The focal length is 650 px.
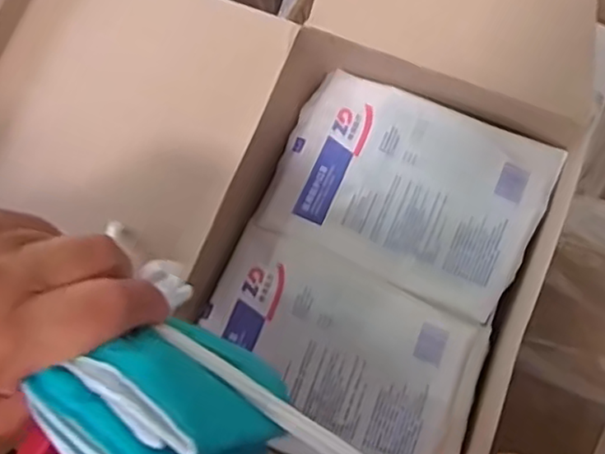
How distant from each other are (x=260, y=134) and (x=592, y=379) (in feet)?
1.139

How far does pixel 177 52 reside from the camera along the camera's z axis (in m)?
0.419

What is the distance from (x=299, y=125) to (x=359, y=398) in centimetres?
19.7

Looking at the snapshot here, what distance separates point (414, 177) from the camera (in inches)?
17.92

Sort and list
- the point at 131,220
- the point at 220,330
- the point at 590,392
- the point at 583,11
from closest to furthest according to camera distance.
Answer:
1. the point at 583,11
2. the point at 131,220
3. the point at 220,330
4. the point at 590,392

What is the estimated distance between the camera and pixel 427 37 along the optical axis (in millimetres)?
388

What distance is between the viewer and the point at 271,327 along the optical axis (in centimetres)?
45.2

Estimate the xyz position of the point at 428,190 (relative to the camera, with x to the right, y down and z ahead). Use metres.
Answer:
(0.090, -0.027, 0.453)

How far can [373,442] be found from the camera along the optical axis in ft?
1.417

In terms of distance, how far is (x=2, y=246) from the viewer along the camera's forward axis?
255 mm

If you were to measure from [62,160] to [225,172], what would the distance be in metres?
0.107

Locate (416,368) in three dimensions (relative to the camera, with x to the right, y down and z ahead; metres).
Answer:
(0.077, 0.092, 0.439)

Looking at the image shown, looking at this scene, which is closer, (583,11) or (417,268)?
(583,11)

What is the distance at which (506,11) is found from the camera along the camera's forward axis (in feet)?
1.204

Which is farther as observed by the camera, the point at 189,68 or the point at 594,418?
the point at 594,418

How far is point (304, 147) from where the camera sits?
470 mm

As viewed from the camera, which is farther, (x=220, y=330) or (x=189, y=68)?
(x=220, y=330)

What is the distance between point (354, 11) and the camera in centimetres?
39.5

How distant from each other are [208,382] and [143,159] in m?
0.202

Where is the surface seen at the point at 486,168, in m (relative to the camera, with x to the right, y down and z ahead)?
(0.129, -0.041, 0.441)

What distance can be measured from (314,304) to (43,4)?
0.279m

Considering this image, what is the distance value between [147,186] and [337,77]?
16.3 centimetres

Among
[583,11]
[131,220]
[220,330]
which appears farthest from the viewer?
[220,330]
